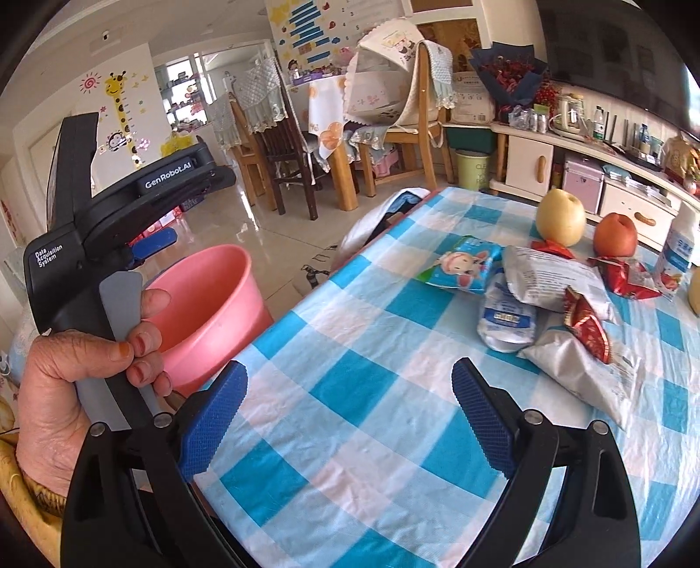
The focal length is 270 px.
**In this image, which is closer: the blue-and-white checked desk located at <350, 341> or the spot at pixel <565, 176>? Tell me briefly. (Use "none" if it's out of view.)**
The blue-and-white checked desk located at <350, 341>.

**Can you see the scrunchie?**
no

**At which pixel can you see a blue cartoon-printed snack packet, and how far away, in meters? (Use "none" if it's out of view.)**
<460, 264>, 0.27 m

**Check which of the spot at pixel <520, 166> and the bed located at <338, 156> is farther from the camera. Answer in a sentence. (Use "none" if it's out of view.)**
none

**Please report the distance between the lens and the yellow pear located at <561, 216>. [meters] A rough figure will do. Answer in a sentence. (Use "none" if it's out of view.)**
It's 0.26 m away.

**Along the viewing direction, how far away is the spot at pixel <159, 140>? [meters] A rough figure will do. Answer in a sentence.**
I'd estimate 2.19 m.

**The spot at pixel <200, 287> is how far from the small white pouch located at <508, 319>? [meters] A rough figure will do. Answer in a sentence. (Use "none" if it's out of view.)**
That's roughly 0.42 m.

